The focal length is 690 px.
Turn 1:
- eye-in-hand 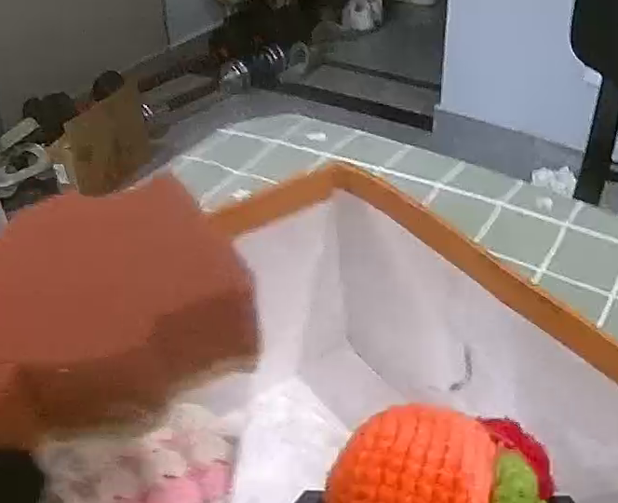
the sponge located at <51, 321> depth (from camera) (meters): 0.156
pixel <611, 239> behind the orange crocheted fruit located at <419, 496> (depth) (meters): 0.314
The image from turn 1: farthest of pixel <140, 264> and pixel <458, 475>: pixel <140, 264>
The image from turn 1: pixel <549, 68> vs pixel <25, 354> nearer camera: pixel <25, 354>
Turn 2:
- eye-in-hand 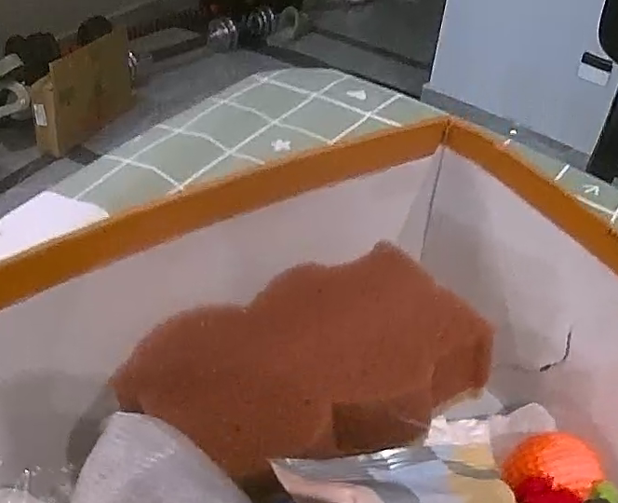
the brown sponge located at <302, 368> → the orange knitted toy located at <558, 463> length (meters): 0.100
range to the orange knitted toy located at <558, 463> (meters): 0.227
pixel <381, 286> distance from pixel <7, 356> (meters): 0.132
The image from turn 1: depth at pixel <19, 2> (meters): 1.914
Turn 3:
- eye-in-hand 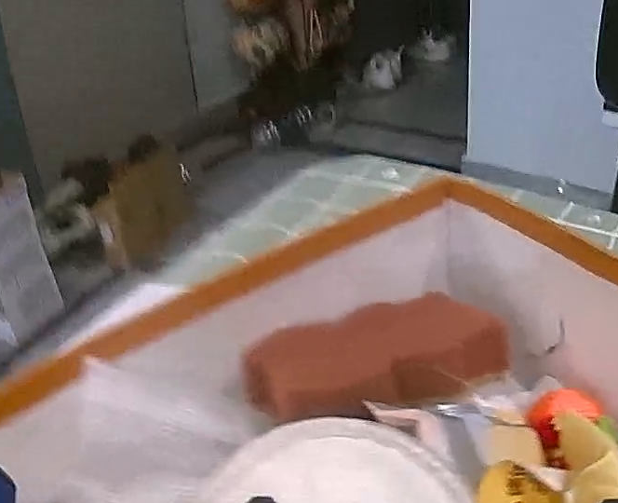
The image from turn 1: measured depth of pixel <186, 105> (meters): 2.248
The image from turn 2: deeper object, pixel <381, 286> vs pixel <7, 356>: pixel <381, 286>
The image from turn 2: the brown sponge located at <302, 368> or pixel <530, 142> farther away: pixel <530, 142>
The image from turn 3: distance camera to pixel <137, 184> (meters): 1.864
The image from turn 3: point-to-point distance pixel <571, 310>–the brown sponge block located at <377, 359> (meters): 0.103
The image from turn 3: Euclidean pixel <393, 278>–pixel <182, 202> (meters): 1.741
